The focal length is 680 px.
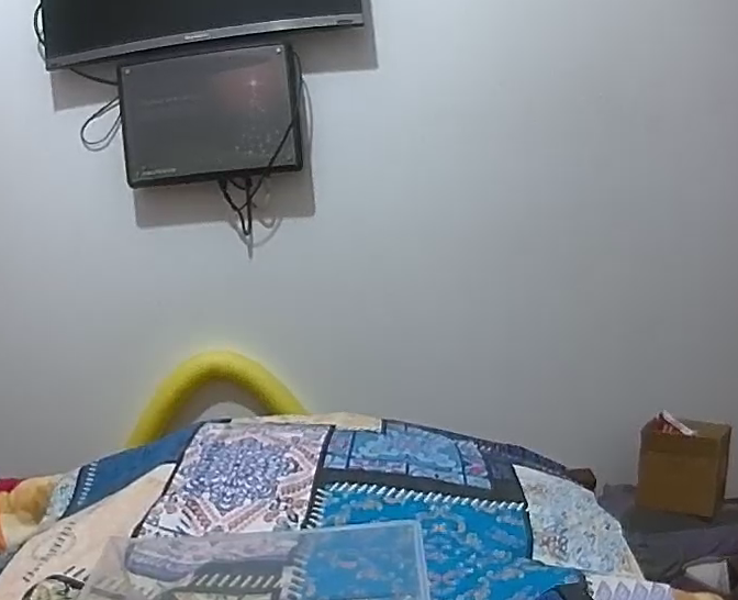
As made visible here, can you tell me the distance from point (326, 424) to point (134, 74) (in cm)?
95.0

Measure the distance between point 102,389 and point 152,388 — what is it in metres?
0.130

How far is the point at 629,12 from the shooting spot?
1451 mm

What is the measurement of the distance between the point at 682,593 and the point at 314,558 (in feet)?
1.100

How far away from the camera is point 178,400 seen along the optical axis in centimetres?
155.2

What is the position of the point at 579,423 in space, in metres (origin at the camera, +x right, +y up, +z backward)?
(0.530, -0.288, -1.617)

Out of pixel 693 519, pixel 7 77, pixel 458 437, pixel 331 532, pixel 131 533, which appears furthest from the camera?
pixel 7 77

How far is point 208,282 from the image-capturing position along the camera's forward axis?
153.7 cm

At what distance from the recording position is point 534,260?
154.6 centimetres

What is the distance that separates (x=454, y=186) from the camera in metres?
1.514

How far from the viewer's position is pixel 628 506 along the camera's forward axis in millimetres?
1389

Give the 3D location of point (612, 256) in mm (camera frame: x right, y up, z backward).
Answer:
(581, 116, -1546)

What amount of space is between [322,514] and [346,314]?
0.922m

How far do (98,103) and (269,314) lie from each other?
64.6cm

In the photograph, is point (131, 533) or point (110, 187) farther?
point (110, 187)

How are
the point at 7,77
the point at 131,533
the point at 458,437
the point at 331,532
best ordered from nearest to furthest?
1. the point at 331,532
2. the point at 131,533
3. the point at 458,437
4. the point at 7,77

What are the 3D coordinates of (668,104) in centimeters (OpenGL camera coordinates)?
(73.3, 48.4, -148.7)

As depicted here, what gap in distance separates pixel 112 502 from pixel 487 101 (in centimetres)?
118.1

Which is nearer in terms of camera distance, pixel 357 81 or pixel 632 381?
pixel 357 81

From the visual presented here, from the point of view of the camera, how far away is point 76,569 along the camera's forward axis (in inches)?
21.84

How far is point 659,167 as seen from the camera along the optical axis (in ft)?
4.964

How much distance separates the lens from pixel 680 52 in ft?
4.812

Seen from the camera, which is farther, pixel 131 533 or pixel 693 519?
pixel 693 519
